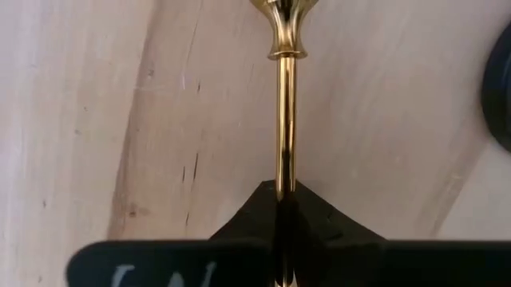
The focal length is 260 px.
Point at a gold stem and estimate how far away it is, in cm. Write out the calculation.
Position in the image: (286, 104)
Endpoints: (285, 196), (286, 57)
Size in the image = √((286 - 285)² + (196 - 57)²) = 139 px
True size ≈ 4.4 cm
Distance from the camera = focal length · true size / size in the image = 260 · 4.4 / 139 = 8.2 cm
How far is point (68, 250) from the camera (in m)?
0.12
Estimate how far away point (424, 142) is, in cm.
10.3
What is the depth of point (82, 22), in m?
0.10
